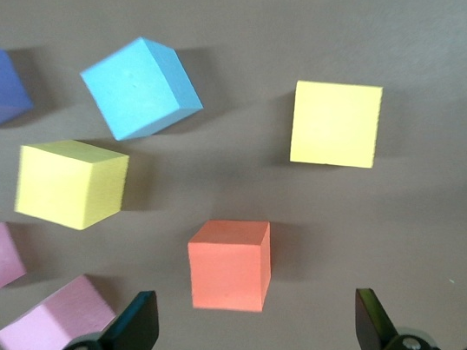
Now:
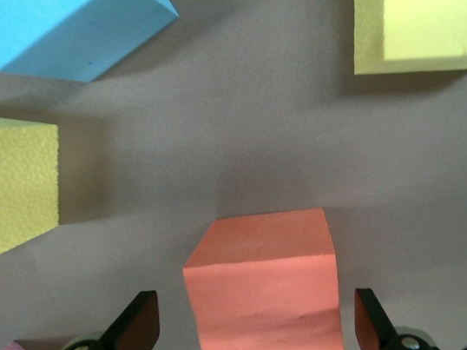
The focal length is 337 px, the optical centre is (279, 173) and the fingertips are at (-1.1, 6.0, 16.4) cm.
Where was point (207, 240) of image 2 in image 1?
[203, 230]
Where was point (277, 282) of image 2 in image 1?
[232, 256]
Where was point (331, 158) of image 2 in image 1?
[276, 195]
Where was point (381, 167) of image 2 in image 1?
[302, 204]
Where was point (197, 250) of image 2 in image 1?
[197, 234]
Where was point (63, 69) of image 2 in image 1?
[140, 134]
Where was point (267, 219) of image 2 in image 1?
[237, 223]
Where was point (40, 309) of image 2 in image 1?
[101, 258]
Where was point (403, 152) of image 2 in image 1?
[313, 198]
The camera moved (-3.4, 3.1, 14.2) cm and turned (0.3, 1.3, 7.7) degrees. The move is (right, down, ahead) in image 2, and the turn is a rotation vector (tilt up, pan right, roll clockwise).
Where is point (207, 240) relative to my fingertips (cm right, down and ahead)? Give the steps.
Same point in image 1: (203, 230)
Lens distortion: small
With the camera's turn undone = (203, 230) rotated by (-0.3, -1.3, -7.7) degrees = (203, 242)
Parallax in x = 203 - 207 = -4 px, too small to triangulate
Estimated depth ≈ 16.1 cm
Right of the camera = (x - centre x) · depth / focal length = (207 - 279) · 16.1 / 337 = -3.4 cm
Down from the camera = (y - centre y) · depth / focal length = (240 - 173) · 16.1 / 337 = 3.2 cm
Offset = (right, down, depth) - fingertips = (-3.4, 3.2, 16.1) - (-1.1, 6.0, 16.4) = (-2.3, -2.8, -0.3) cm
Is that point where the fingertips would close? no
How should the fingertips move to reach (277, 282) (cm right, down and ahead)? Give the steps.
Same point in image 1: (232, 256)
Lens distortion: small
With the camera's turn undone = (232, 256) rotated by (-0.3, -1.3, -7.7) degrees = (236, 264)
Parallax in x = 236 - 277 = -41 px
Pixels from centre = 236 - 279 = -43 px
Depth = (focal length · move right - pixels from centre · move ahead) / parallax = (337 · (-3.4) - (-43) · 14.2) / (-41) = (-1145.8 - (-610.6)) / (-41) = -535.2 / (-41) = 13.1 cm
Right of the camera = (x - centre x) · depth / focal length = (277 - 279) · 13.1 / 337 = -0.1 cm
Down from the camera = (y - centre y) · depth / focal length = (282 - 173) · 13.1 / 337 = 4.2 cm
Offset = (right, down, depth) - fingertips = (-0.1, 4.2, 13.1) - (-1.1, 6.0, 16.4) = (1.0, -1.8, -3.3) cm
Is that point where the fingertips would close? no
